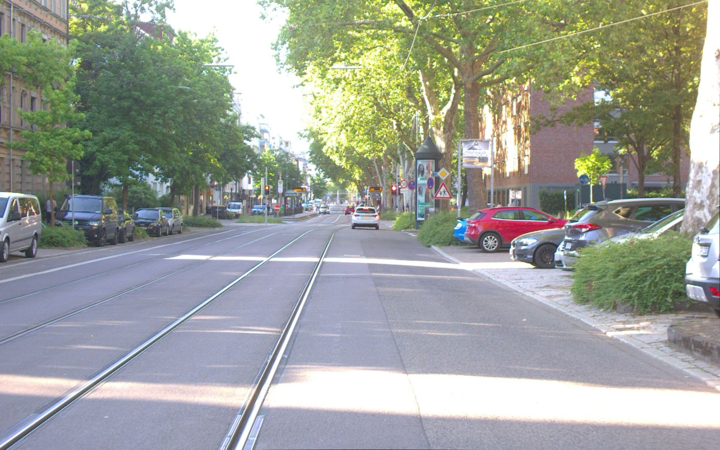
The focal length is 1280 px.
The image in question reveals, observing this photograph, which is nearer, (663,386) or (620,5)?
(663,386)

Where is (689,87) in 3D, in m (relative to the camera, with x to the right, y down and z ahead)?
(13.62, -5.42, 52.77)

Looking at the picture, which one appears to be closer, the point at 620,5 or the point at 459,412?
the point at 459,412

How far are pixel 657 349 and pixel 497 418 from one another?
5.60 m

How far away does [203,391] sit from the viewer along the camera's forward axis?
411 inches

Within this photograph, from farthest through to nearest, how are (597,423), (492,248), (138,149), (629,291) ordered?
(138,149)
(492,248)
(629,291)
(597,423)

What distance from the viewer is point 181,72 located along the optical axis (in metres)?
62.4

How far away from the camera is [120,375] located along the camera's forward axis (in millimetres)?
11489

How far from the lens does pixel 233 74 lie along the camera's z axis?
260 ft

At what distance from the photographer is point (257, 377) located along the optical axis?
37.4 ft

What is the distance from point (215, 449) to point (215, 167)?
71.8m

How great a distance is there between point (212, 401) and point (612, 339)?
699 centimetres

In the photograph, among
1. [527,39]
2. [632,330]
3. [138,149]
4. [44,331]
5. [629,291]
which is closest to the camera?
[44,331]

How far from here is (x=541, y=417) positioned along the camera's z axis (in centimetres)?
946

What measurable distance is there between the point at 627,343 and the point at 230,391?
643cm

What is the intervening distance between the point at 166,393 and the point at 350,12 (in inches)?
1424

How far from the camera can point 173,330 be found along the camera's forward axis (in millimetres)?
15405

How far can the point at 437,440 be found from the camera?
8.48m

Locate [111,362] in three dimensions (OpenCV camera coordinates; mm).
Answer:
(-2360, 1355, 12315)

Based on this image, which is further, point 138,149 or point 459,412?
point 138,149

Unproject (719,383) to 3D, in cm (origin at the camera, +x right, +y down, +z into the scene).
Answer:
(327, 146, 1162)

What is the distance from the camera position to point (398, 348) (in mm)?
13706

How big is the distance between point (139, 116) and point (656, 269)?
4941 centimetres
